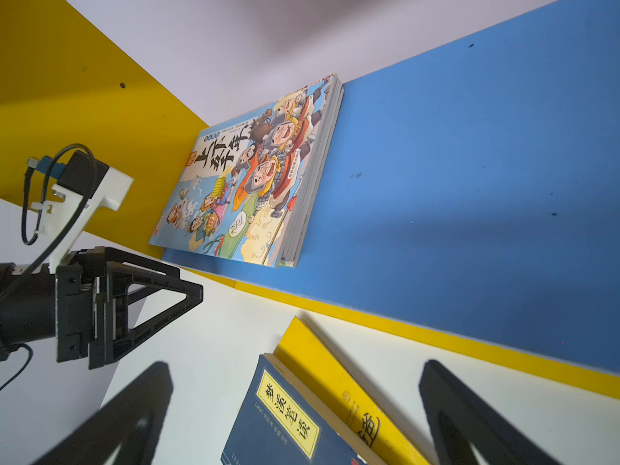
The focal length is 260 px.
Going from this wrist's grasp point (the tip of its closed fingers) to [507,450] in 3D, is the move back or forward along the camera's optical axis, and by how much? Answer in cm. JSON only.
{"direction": "back", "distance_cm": 3.4}

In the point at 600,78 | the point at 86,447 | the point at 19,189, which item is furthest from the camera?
the point at 19,189

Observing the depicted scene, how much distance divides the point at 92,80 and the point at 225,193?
0.199 meters

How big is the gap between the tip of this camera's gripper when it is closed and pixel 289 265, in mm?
112

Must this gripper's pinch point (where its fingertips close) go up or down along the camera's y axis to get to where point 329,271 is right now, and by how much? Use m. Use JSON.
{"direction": "up", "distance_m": 0.024}

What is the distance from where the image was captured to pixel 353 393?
0.276 meters

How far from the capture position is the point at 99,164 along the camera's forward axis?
0.213 meters

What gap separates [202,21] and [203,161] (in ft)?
0.942

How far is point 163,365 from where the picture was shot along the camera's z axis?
0.297ft

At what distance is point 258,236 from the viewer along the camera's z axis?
0.685ft

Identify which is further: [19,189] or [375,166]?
[19,189]

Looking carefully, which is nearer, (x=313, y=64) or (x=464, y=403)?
(x=464, y=403)

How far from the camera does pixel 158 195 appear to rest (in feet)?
1.092

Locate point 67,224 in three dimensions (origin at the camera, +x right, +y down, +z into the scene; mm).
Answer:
(-193, -6, 193)

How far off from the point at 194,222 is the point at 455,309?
249 mm

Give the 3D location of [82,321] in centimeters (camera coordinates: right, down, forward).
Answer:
(-17.3, 6.3, 18.7)

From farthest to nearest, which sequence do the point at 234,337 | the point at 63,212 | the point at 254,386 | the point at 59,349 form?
the point at 234,337, the point at 254,386, the point at 63,212, the point at 59,349

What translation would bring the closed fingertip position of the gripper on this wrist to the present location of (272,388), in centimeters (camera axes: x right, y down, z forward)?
(-3.9, 12.3, 21.4)

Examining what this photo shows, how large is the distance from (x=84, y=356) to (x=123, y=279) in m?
0.060

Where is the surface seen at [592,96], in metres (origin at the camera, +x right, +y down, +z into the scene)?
(0.142, -0.064, 0.141)

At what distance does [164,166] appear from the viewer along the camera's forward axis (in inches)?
13.25

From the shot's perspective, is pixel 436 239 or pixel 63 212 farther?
pixel 63 212

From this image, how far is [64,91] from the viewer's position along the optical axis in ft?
0.836

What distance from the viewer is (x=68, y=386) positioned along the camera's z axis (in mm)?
550

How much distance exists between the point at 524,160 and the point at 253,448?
36.0cm

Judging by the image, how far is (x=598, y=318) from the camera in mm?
112

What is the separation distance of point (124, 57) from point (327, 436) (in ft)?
1.487
